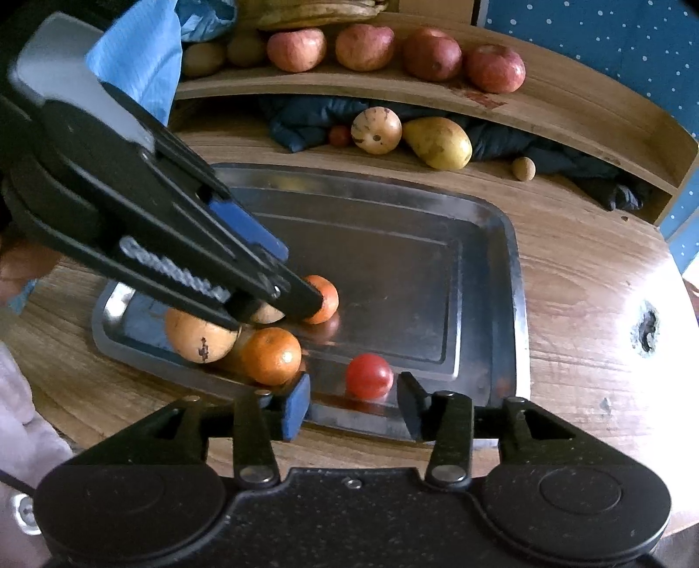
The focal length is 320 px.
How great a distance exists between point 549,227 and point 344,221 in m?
0.193

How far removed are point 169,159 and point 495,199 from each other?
27.6 cm

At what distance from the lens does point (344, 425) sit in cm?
16.7

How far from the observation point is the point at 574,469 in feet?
0.163

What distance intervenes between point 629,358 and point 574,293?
76 millimetres

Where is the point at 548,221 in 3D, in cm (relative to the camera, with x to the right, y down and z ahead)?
(19.2, -7.9, 27.2)

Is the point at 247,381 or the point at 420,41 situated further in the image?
the point at 420,41

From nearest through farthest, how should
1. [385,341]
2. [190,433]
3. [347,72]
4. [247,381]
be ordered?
[190,433], [247,381], [385,341], [347,72]

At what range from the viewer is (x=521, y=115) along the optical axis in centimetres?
26.3

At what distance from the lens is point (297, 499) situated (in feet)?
0.164

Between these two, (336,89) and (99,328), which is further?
(336,89)

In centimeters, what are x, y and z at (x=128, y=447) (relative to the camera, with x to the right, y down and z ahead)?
(-5.0, 3.2, 5.6)

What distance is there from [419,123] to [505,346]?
225 millimetres

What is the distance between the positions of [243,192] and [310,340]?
6.44 inches

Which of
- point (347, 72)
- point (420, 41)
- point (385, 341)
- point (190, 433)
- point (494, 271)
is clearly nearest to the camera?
point (190, 433)

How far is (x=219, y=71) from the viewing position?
1.062ft

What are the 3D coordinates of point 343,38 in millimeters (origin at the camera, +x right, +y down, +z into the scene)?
(-7, -280, 267)

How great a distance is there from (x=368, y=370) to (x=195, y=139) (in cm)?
36.3

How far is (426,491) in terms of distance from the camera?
0.170ft

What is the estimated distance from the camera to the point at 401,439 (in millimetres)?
162

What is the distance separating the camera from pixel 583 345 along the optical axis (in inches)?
7.96

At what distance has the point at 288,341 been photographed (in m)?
0.184

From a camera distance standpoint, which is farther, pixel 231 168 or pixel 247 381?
pixel 231 168
